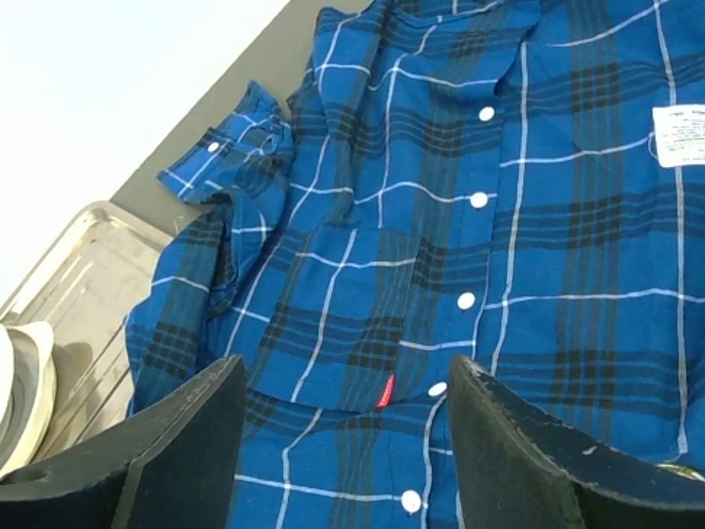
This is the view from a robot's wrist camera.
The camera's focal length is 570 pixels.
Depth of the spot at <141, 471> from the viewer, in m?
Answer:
~0.075 m
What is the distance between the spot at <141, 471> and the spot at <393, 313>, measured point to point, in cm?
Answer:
~34.3 cm
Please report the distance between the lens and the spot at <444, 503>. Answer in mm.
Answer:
~331 mm
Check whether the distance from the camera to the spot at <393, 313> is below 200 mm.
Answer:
No
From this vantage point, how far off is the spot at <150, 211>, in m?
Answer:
~0.610 m
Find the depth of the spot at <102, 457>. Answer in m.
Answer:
~0.080 m
